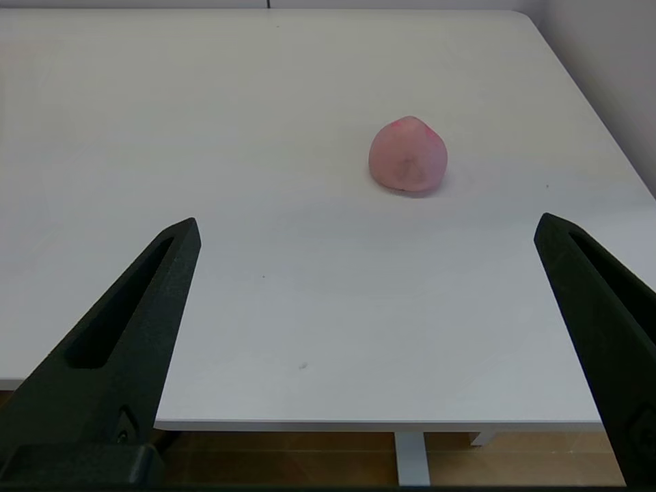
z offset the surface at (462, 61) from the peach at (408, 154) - 21.7 centimetres.
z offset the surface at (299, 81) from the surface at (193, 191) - 14.3 centimetres.
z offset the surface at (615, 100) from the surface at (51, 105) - 10.7 centimetres.
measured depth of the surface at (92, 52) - 51.5 centimetres.
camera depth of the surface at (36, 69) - 47.9 centimetres.
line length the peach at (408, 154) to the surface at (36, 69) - 44.5 centimetres.
